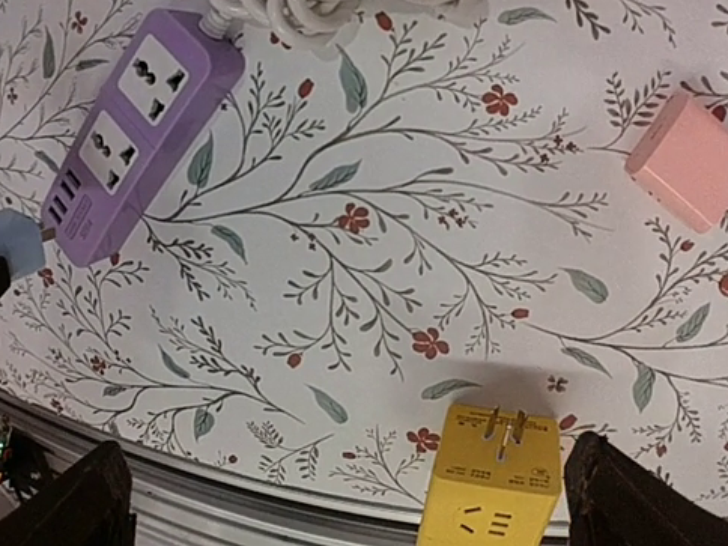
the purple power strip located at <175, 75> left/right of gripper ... left
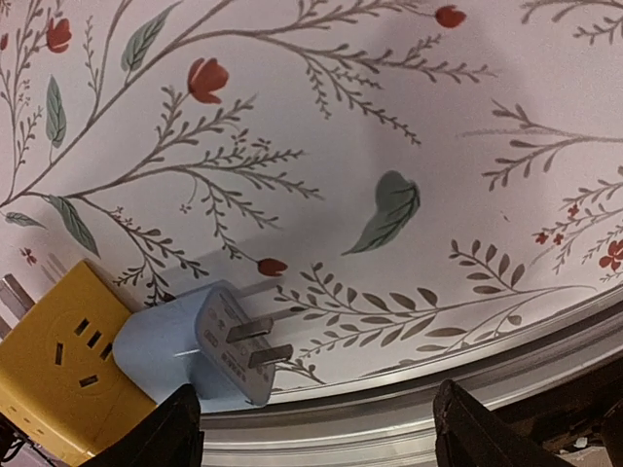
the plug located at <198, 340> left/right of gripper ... left
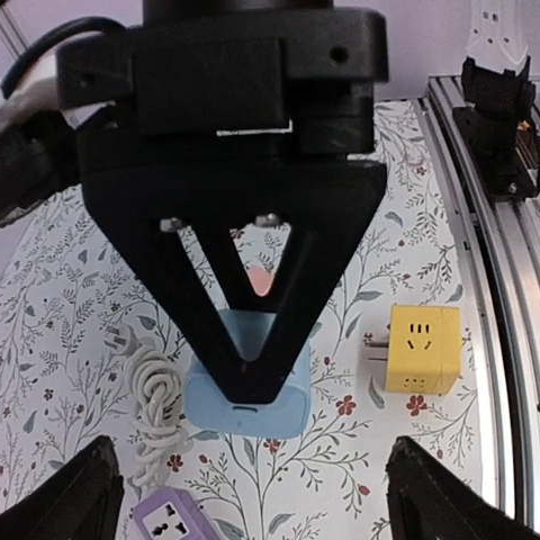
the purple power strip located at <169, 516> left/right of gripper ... left
